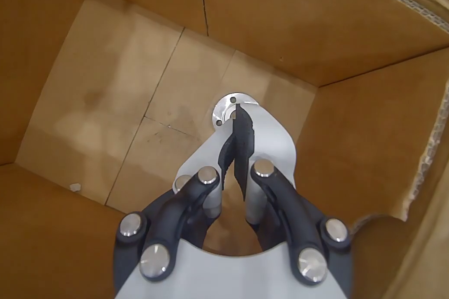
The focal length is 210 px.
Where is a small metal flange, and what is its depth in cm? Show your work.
Pixel: (227, 107)
Opposite edges: (212, 117), (249, 95)
Size in the image = √((249 - 212)² + (117 - 95)²) = 43 px
True size ≈ 4.9 cm
Depth = focal length · true size / size in the image = 210 · 4.9 / 43 = 23.9 cm
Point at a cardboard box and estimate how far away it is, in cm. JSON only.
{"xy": [271, 8], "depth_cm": 13.1}
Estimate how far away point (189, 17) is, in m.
0.204
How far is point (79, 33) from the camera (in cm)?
22.9
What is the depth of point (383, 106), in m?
0.129
